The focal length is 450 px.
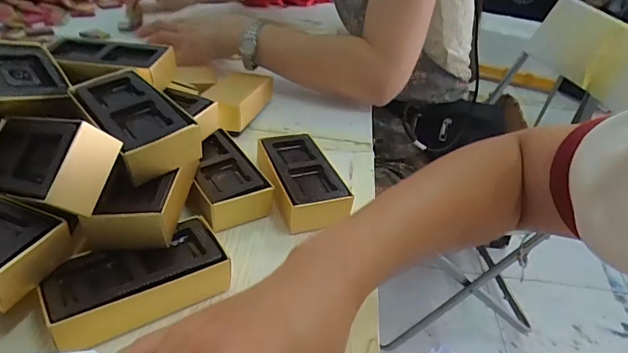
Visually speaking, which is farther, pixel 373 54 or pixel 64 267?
pixel 373 54

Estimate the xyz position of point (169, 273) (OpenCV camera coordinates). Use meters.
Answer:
(-0.095, 0.064, 0.293)

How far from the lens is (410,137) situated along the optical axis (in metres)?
0.794

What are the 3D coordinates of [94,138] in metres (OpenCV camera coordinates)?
(-0.139, -0.024, 0.283)

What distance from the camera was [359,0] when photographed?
2.351ft

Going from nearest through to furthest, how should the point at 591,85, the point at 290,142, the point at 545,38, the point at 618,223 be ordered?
the point at 618,223, the point at 290,142, the point at 591,85, the point at 545,38

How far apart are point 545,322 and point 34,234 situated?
128.2 centimetres

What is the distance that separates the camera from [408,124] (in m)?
0.778

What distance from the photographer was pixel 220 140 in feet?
1.446

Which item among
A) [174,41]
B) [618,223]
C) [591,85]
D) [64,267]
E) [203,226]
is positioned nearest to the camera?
[618,223]

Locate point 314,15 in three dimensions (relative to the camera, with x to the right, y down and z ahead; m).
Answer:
(0.000, -0.376, 1.045)

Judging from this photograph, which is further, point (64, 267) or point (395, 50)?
point (395, 50)

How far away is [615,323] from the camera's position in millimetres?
1239

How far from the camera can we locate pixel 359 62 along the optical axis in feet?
1.820

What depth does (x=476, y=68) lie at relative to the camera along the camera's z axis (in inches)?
30.92

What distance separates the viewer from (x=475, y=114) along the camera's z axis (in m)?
0.782

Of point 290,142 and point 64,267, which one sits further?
point 290,142

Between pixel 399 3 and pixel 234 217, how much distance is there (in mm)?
396

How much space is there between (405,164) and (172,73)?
18.94 inches

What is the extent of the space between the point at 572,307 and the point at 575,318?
0.100 ft

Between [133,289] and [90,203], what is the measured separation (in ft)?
0.200

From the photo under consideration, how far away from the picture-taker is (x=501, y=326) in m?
1.176

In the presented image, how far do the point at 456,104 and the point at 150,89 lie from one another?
22.45 inches
